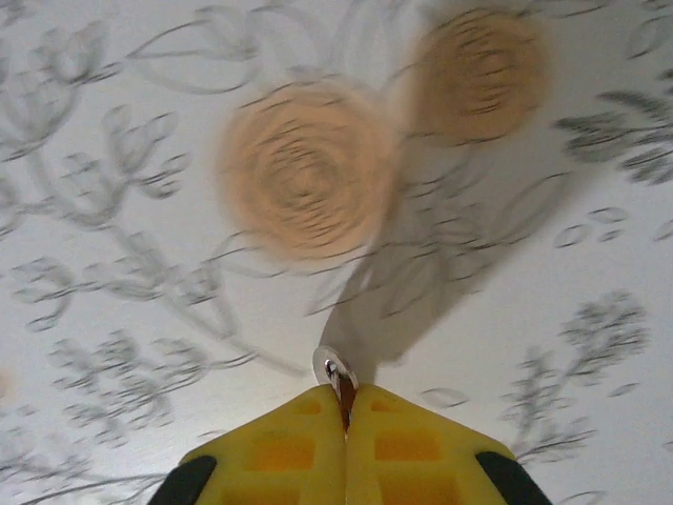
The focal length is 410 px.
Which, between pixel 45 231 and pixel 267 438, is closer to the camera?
pixel 267 438

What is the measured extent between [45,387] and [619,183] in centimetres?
14.3

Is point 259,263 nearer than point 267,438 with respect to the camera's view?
No

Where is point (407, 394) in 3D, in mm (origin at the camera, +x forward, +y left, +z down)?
(99, -16, 34)

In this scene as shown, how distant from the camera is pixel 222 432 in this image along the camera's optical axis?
0.102 m

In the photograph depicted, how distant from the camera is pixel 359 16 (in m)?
0.084

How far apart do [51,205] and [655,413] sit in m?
0.150

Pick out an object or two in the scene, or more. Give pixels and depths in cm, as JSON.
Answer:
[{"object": "key", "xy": [334, 369], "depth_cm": 9.6}]

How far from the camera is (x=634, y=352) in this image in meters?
0.095

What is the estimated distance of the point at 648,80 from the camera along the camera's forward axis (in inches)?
3.31

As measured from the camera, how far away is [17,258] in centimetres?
9.5

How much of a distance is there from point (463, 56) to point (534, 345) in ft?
0.218

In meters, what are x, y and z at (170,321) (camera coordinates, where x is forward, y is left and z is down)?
(0.097, 0.040, 0.016)

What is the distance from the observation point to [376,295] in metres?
0.094

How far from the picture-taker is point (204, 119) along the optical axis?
3.47 inches

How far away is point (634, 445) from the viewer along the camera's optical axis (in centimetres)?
9.9

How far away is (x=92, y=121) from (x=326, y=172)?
5.3cm
